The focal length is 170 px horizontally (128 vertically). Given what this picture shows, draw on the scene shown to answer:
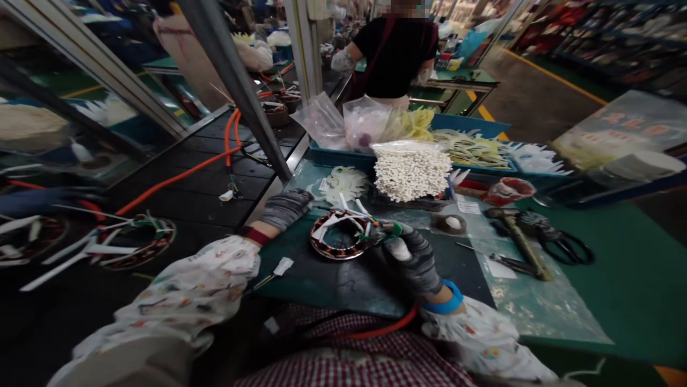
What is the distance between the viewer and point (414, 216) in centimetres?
43.2

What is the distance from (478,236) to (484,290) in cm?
14.8

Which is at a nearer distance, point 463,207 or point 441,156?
point 441,156

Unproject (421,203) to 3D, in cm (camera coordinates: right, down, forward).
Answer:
(20.3, 3.1, 42.6)

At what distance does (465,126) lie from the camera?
508mm

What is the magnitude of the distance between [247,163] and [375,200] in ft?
1.421

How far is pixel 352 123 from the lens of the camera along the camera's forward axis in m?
0.434

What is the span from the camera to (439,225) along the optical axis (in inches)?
16.48

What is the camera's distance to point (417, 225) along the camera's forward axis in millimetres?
420

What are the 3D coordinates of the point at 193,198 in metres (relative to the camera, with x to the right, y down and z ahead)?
(-0.405, 0.014, 0.461)

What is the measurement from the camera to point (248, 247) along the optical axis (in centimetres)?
28.8

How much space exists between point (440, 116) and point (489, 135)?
0.577 ft

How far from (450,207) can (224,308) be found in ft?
1.809

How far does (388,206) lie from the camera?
0.451 m

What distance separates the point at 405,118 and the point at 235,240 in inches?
19.88

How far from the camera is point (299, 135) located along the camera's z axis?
0.637 meters

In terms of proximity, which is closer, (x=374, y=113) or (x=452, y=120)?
(x=374, y=113)

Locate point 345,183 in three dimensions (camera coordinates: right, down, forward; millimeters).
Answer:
(14, -39, 465)

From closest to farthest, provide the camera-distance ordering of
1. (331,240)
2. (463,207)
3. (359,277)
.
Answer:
(359,277) < (331,240) < (463,207)

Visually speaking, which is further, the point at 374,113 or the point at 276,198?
the point at 374,113

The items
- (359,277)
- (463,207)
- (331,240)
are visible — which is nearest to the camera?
(359,277)

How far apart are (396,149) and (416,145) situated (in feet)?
0.164

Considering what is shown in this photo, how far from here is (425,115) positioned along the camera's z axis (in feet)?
1.342
